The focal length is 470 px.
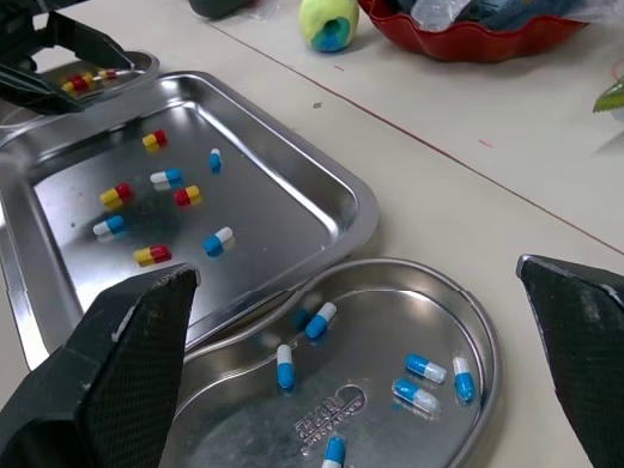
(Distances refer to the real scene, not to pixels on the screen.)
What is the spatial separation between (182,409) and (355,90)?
31.8 cm

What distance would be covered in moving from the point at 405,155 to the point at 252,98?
0.564 ft

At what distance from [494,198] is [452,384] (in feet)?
0.457

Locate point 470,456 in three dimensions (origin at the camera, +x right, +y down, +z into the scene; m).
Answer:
(0.060, 0.085, 0.175)

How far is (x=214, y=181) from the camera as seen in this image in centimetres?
35.9

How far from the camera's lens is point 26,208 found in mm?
350

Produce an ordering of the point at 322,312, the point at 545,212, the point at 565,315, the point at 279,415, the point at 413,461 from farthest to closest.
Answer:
the point at 545,212
the point at 322,312
the point at 279,415
the point at 413,461
the point at 565,315

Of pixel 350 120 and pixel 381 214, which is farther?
pixel 350 120

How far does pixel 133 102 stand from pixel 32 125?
0.088 metres

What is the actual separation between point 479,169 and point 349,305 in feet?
0.486

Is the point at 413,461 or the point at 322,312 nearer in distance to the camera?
the point at 413,461

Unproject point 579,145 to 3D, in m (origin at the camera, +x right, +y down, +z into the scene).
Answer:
(0.191, -0.064, 0.332)

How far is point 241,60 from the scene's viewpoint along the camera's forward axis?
511 millimetres

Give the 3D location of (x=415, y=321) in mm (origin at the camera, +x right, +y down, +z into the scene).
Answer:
(53, 45, 240)

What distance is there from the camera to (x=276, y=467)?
0.654 feet

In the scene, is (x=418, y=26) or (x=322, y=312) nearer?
(x=322, y=312)

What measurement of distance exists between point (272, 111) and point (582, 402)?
0.378 metres

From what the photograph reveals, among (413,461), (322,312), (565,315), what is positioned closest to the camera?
(565,315)

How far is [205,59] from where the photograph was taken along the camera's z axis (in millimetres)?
526

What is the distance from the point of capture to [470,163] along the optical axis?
1.090ft

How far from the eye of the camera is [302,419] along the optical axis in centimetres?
21.4

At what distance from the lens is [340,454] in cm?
19.7

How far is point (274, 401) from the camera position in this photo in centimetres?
22.1
